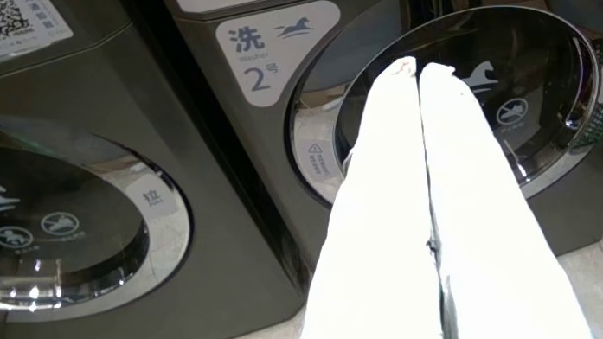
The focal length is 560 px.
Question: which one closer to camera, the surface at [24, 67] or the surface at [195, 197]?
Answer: The surface at [24, 67] is the nearer one.

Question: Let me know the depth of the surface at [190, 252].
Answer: The depth is 1060 millimetres.

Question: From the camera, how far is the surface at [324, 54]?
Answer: Somewhere near 716 millimetres.

